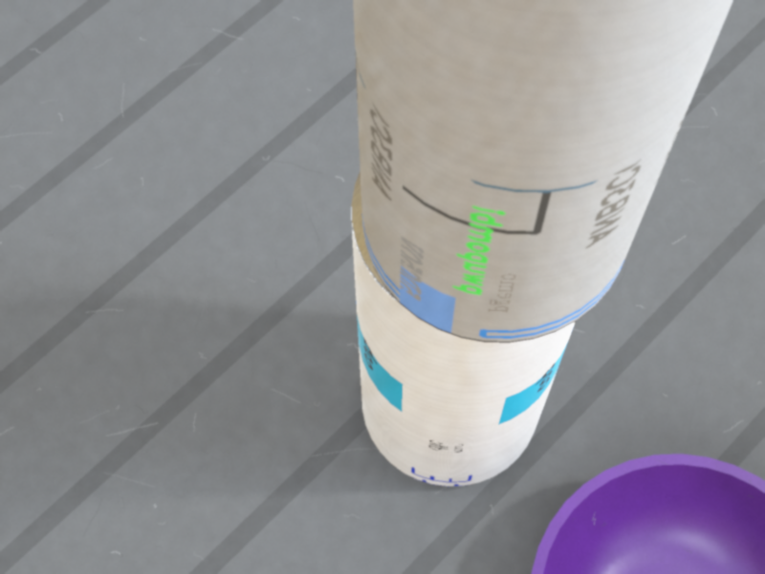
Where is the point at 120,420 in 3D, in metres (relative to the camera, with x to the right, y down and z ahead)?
(-0.079, 0.040, 0.375)

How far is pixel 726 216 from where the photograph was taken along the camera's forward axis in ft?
1.319

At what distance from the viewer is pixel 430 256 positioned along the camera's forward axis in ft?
0.692

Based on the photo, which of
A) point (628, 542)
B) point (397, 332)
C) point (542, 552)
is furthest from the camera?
point (628, 542)

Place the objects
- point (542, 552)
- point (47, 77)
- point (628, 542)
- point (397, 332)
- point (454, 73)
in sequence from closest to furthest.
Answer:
point (454, 73)
point (397, 332)
point (542, 552)
point (628, 542)
point (47, 77)

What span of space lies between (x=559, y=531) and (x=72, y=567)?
14.0 centimetres

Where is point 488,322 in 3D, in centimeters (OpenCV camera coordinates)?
(1.9, 0.7, 22.8)

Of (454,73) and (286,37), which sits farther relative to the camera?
(286,37)

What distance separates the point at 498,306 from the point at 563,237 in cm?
2.8

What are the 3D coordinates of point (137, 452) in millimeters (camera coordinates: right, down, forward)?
(-74, 49, 371)

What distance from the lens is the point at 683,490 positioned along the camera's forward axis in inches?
13.74

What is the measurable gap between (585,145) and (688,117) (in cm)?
26.2

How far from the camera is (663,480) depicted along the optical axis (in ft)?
1.137

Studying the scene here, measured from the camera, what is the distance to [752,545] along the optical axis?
34.8 cm

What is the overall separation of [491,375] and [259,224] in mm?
148

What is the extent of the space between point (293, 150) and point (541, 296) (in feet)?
0.685

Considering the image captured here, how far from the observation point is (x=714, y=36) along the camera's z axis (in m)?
0.166

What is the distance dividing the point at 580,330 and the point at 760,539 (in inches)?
3.24

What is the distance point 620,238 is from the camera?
0.211 meters

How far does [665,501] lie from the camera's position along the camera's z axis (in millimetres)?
351

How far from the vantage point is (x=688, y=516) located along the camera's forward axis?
35.3 centimetres

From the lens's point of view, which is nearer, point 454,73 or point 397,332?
point 454,73

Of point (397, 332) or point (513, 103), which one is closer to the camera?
point (513, 103)
